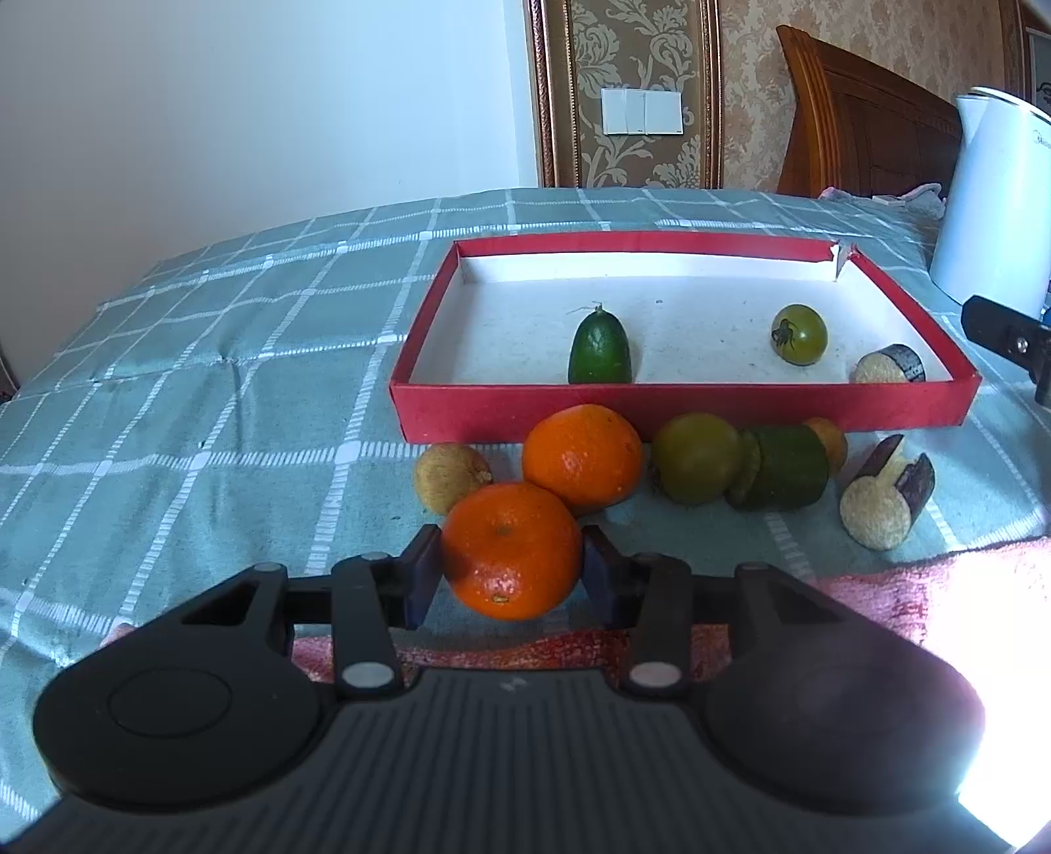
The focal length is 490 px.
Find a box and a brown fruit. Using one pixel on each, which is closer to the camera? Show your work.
Box: pixel (479, 368), depth ≈ 26.5 cm
Brown fruit: pixel (450, 470), depth ≈ 17.6 cm
Compare the depths: 17.6 < 26.5
Answer: brown fruit
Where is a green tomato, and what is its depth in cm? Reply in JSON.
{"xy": [797, 330], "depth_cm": 23.3}
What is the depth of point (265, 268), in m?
0.46
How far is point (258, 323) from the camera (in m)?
0.35
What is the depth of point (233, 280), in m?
0.45
